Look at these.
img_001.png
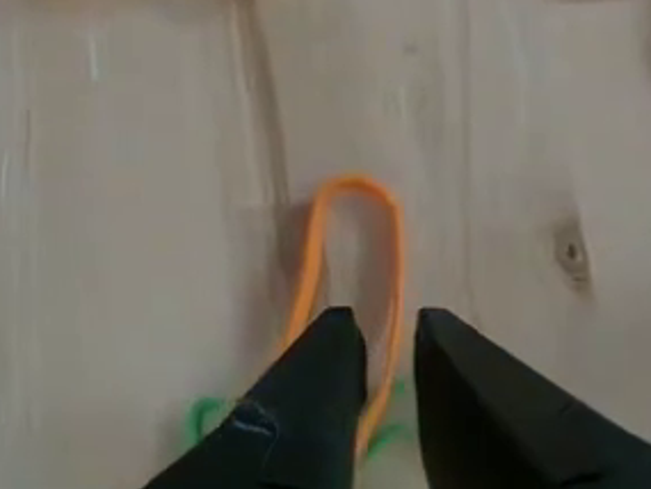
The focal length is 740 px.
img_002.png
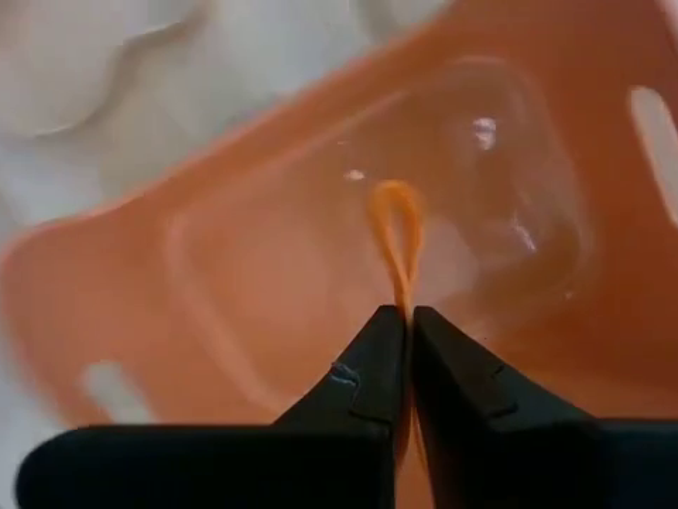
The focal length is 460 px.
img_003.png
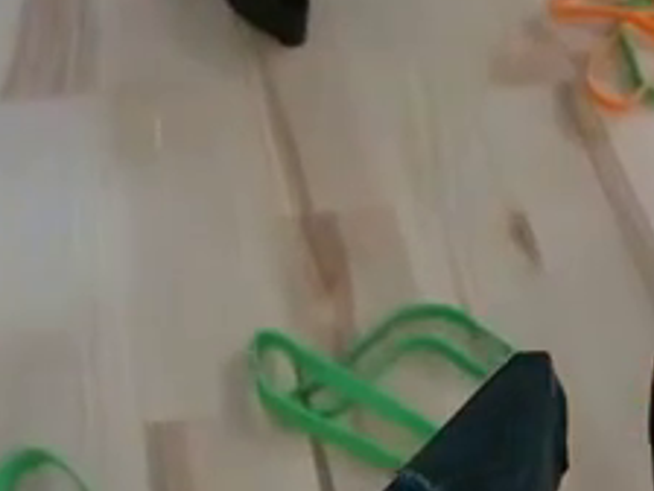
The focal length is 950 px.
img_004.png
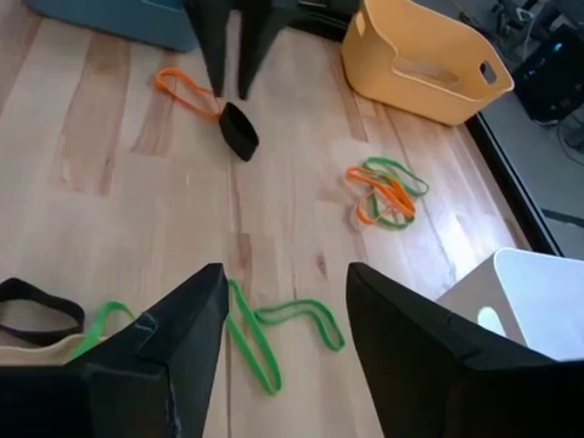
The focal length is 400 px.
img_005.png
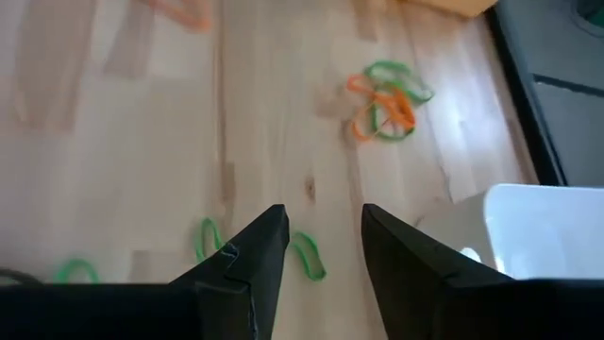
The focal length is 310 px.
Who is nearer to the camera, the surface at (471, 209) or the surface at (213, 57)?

the surface at (471, 209)

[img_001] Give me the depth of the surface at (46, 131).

about 18 centimetres

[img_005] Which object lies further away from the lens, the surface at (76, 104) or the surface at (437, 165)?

the surface at (437, 165)

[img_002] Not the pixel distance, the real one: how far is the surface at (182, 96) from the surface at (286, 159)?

about 5 centimetres

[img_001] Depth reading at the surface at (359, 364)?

about 9 centimetres

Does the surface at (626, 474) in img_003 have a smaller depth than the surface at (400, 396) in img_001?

no

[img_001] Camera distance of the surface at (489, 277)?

about 18 centimetres

